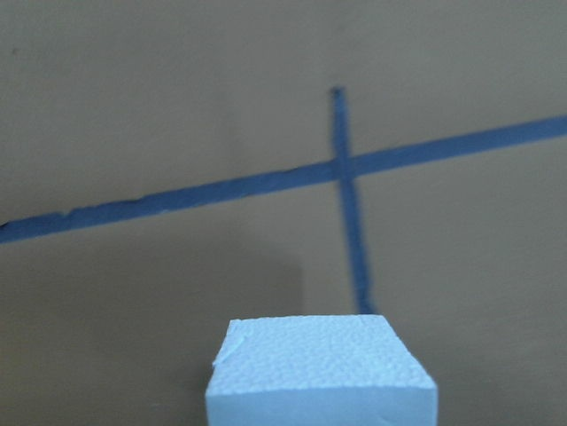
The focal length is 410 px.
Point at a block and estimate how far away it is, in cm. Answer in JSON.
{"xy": [317, 370], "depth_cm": 13.5}
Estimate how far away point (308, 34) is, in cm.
19.5
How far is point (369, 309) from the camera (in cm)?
20.1
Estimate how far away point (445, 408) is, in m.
0.20
